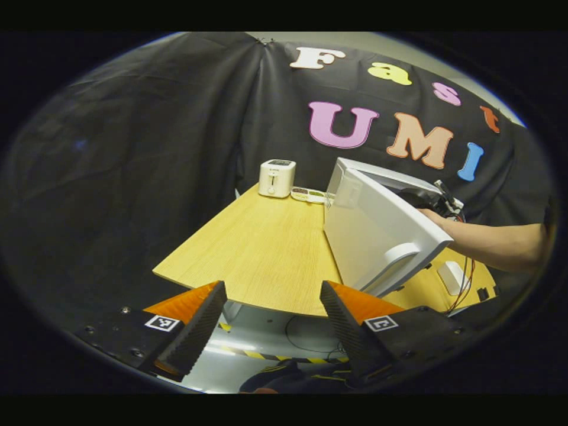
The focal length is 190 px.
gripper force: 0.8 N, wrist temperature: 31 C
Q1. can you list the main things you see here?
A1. table, toaster, microwave, arm, gripper jaws, colorful letters, black curtain

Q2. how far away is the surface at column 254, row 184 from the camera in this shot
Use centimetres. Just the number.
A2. 97.8

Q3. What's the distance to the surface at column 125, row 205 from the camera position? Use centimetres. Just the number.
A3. 40.1

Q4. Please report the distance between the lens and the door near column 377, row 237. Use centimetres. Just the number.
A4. 27.4

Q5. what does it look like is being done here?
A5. it looks like someone is using a gripper to open or close a microwave door.

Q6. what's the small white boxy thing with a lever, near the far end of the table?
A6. a toaster

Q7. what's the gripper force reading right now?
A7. 0.8 N

